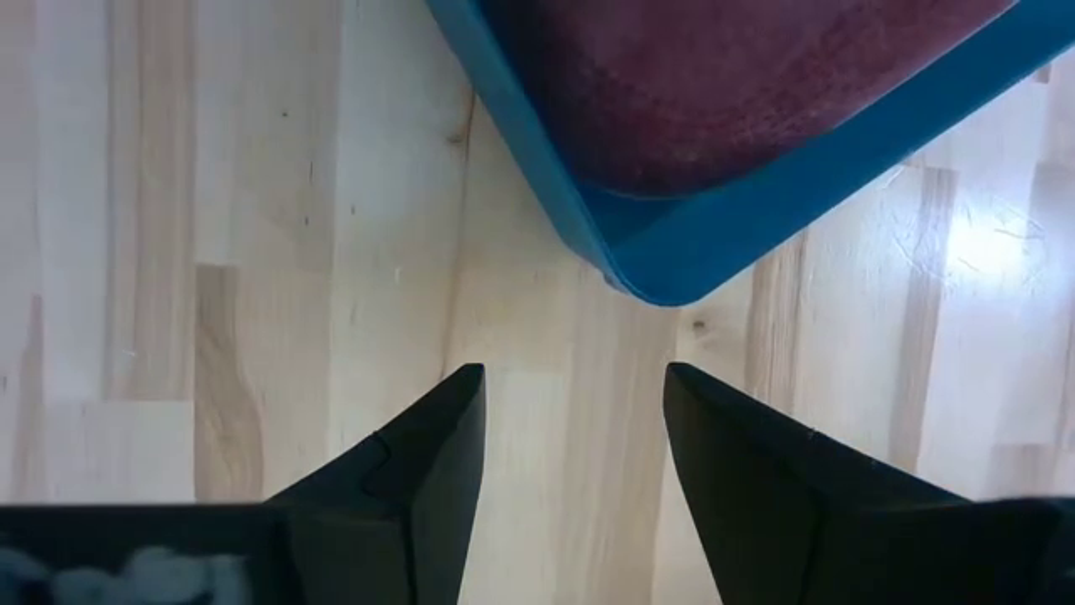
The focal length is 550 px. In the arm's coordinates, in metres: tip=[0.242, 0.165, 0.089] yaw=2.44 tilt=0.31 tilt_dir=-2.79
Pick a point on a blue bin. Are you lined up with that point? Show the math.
Blue bin: at (669, 246)
Where the gripper would land: (521, 327)
Error right in the picture: about 0.049 m
Error up in the picture: about 0.031 m
Picture right, in the arm's axes = (cos(yaw), sin(yaw)) = (cos(2.44), sin(2.44)) = (-0.764, 0.645)
Picture up, in the arm's axes = (-sin(yaw), cos(yaw)) = (-0.645, -0.764)
Move = error right * picture right + error up * picture up = 0.049 * (-0.764, 0.645) + 0.031 * (-0.645, -0.764) = (-0.057, 0.008) m
New position = tip + move = (0.242, 0.165) + (-0.057, 0.008) = (0.185, 0.173) m
Distance to move = sqrt((-0.057)^2 + 0.008^2) = 0.058 m
Lined up (within 0.02 m)? 0.058 >= 0.02, so no
